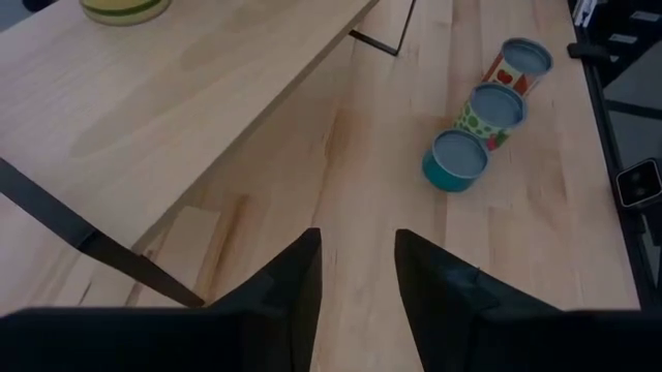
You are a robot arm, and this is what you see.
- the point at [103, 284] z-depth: 29 cm
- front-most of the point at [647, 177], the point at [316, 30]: The point at [316, 30]
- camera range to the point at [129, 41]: 24 cm
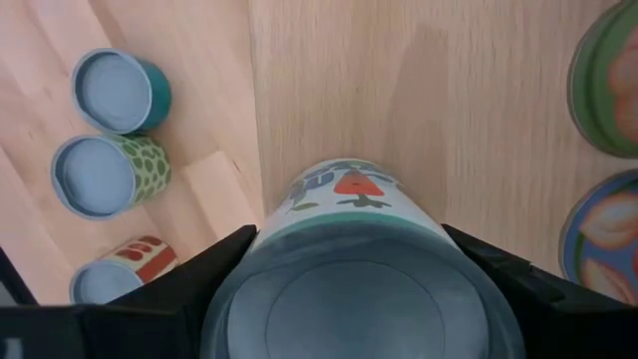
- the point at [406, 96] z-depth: 14 cm
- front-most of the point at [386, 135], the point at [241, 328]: The point at [241, 328]
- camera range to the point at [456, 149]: 14 cm
